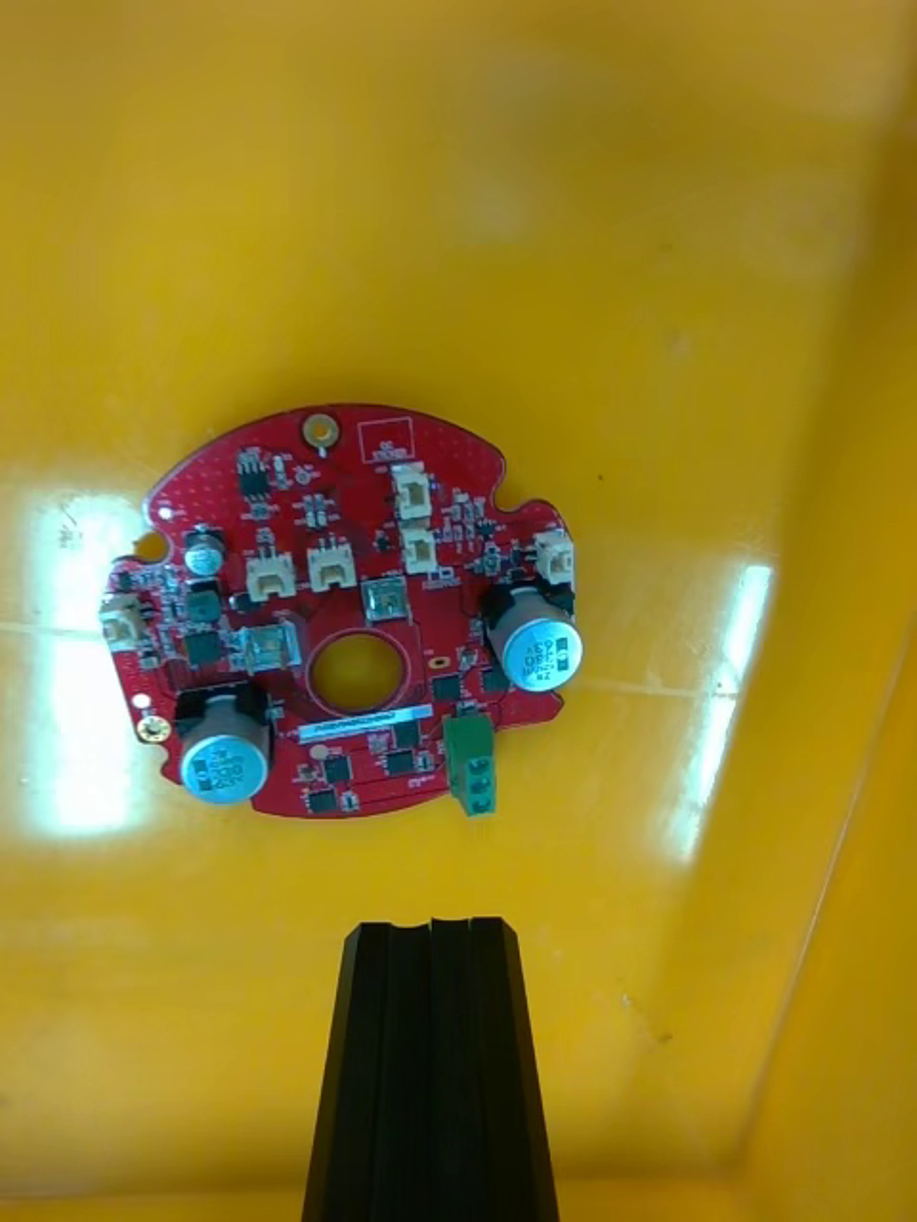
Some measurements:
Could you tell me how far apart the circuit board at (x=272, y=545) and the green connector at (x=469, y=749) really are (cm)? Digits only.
5.8
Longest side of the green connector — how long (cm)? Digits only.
2.1
